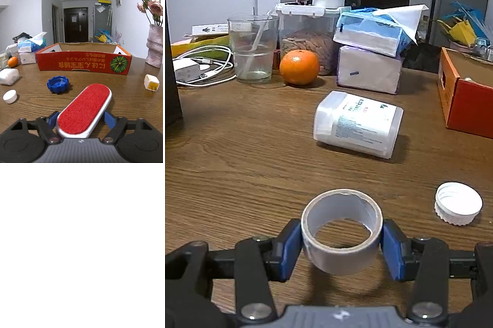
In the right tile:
Q: How wide is the white plastic tub at (357, 123) from the gripper's point of view in inches? Digits only.
A: 3.3
